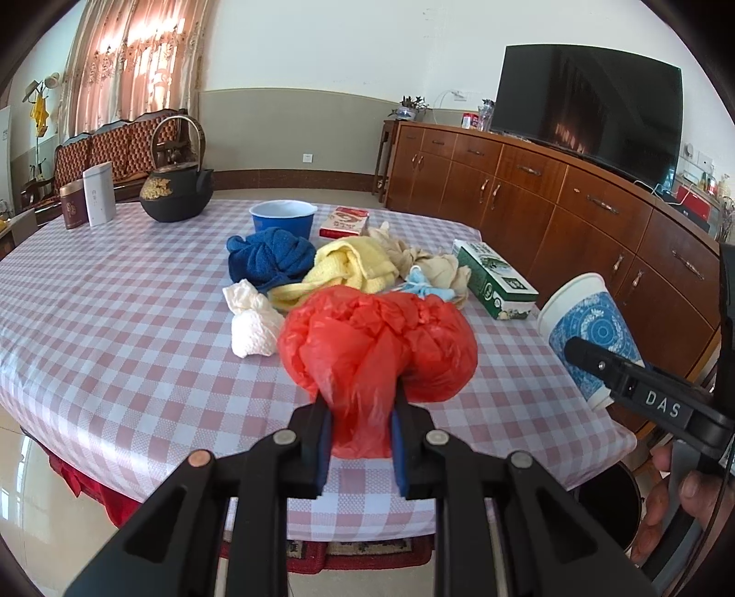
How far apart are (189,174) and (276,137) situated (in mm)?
2244

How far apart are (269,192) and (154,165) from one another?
205.2cm

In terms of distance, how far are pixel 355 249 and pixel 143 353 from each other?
0.664 ft

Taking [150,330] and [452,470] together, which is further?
[150,330]

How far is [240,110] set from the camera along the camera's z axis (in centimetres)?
183.1

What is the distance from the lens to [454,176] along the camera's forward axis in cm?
138.7

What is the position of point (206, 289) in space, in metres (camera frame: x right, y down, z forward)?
(-0.157, -0.024, 0.258)

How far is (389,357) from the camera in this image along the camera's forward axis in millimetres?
104

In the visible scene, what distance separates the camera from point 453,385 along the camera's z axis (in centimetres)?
12.5

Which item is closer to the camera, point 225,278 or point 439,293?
point 439,293

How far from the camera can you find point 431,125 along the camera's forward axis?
4.896 ft

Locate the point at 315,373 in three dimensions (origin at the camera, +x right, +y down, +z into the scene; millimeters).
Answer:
(-16, 22, 101)

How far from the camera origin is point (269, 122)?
1982 mm

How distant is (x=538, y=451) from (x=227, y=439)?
0.683 feet

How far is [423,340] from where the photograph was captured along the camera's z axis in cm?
11.6

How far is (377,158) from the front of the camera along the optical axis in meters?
2.445

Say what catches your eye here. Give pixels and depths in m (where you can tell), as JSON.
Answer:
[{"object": "beige rag", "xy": [432, 266], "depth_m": 0.294}, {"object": "red box", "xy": [345, 223], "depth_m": 0.354}, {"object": "table", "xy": [115, 321]}, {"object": "blue bowl", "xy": [282, 220]}, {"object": "green box", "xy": [496, 285], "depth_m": 0.275}, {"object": "blue towel", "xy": [269, 259], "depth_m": 0.258}]

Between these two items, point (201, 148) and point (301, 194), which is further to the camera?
point (301, 194)
